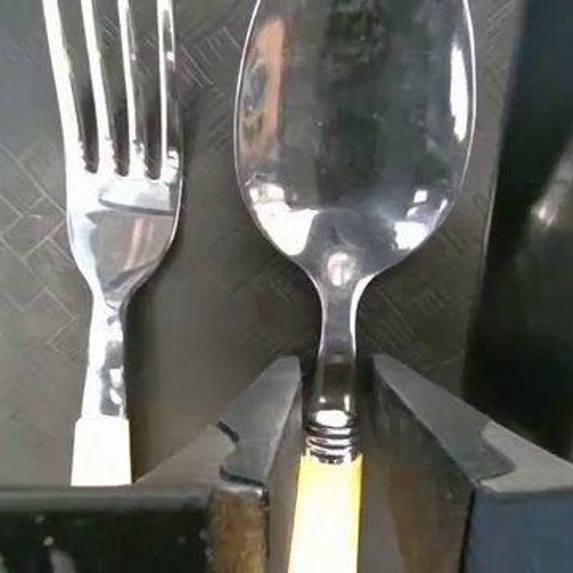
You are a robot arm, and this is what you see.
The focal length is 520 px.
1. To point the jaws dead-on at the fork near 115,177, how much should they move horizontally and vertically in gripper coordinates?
0.046 m to the left and 0.040 m up
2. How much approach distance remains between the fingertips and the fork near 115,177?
approx. 0.009 m
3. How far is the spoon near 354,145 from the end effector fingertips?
approx. 0.048 m
